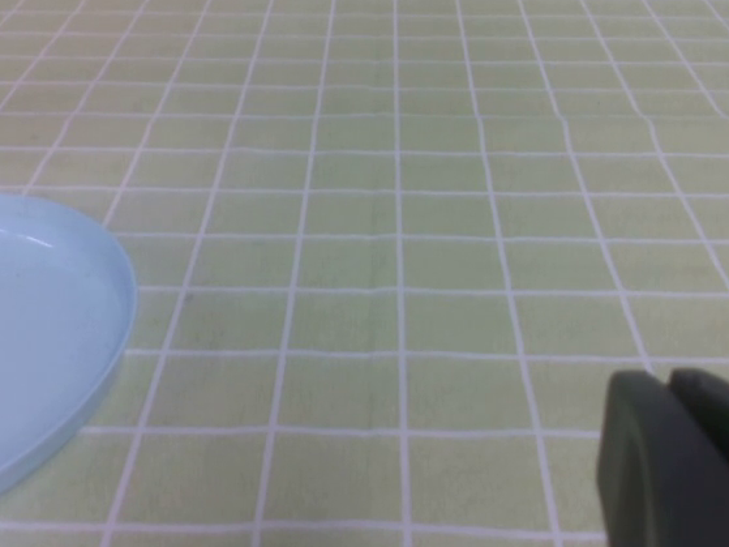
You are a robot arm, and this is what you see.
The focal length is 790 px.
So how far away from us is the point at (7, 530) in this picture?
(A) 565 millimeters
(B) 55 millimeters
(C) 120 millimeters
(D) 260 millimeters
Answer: (D) 260 millimeters
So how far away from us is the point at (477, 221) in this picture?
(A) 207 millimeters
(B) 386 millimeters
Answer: (B) 386 millimeters
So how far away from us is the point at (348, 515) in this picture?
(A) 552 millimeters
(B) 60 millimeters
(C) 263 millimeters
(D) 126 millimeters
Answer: (C) 263 millimeters
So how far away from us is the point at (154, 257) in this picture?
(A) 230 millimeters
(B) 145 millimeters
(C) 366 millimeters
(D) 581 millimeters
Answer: (C) 366 millimeters
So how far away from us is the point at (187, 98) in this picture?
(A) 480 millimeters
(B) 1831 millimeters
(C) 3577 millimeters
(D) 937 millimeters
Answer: (A) 480 millimeters
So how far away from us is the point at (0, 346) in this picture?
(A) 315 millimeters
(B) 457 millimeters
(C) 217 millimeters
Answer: (A) 315 millimeters
